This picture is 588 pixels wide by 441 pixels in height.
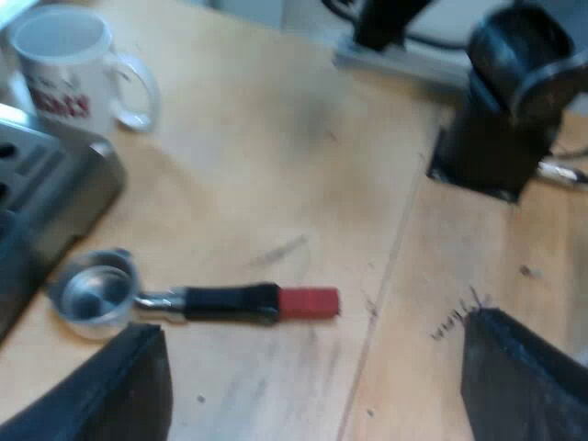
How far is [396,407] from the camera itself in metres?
0.41

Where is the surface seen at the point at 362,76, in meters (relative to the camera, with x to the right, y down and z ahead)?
(0.070, -0.181, 0.641)

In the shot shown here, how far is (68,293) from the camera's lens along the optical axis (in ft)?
1.31

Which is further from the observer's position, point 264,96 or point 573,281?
point 264,96

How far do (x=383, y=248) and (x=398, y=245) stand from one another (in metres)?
0.01

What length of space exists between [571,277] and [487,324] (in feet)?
1.44

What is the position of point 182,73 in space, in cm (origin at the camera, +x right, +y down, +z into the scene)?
(-12.9, -17.4, 60.7)

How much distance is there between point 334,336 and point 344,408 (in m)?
0.06

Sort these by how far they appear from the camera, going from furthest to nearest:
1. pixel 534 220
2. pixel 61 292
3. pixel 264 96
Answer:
pixel 264 96 > pixel 534 220 > pixel 61 292

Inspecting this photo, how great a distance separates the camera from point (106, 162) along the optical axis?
45.5cm

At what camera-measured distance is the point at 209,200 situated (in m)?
0.50

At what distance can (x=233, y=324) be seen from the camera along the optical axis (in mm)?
431

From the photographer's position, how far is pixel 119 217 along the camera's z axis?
48.0 cm

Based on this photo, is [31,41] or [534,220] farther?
[534,220]

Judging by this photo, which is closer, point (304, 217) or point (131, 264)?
point (131, 264)

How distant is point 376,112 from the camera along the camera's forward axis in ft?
1.98

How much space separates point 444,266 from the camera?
1.600 feet

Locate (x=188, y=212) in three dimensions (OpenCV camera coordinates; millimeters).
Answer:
(-99, -19, 492)

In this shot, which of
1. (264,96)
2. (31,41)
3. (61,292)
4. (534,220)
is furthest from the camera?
(264,96)

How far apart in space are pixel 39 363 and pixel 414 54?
0.50m

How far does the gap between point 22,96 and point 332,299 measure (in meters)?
0.37

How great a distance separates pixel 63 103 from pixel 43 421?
466 millimetres

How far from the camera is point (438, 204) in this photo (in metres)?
0.53
